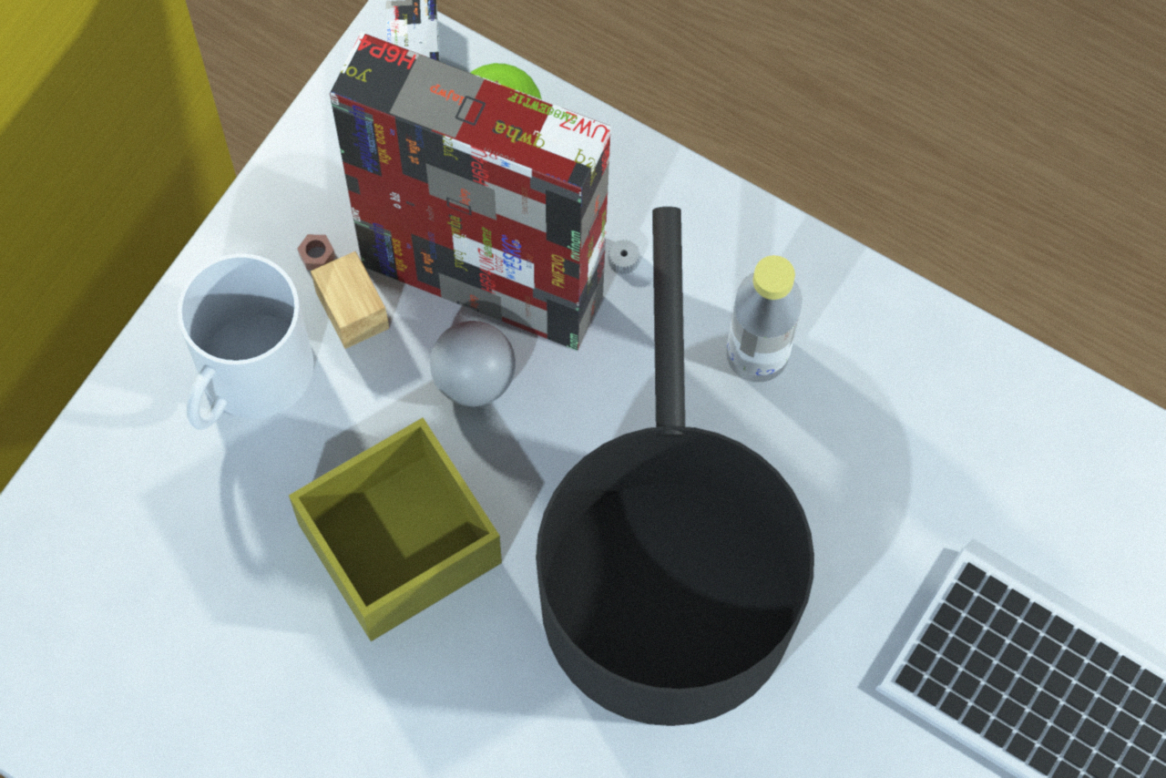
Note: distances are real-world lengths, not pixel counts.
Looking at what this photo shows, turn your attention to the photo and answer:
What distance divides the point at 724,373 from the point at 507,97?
1.137 feet

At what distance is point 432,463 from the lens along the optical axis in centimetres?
178.0

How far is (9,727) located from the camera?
1717mm

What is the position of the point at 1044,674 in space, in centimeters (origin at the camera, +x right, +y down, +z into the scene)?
(34.5, 21.4, 172.2)

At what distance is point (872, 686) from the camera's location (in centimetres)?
173.5

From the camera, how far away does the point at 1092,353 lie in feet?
8.922

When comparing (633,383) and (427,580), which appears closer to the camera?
(427,580)

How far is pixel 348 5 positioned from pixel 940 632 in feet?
4.720

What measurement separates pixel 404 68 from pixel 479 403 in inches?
11.87

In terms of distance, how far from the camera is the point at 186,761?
1709 mm

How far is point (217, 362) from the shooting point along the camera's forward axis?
1703 millimetres

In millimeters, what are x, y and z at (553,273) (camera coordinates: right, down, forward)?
(-22, -86, 1710)

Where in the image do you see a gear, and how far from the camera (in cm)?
(623, 256), 186.1 cm

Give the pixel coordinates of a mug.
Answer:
(244,327)

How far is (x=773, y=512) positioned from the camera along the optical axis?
1.730 meters

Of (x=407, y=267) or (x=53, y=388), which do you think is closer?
(x=407, y=267)

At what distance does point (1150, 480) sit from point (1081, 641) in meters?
0.152

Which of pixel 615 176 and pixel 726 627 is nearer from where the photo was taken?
pixel 726 627

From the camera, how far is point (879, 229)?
9.106 ft
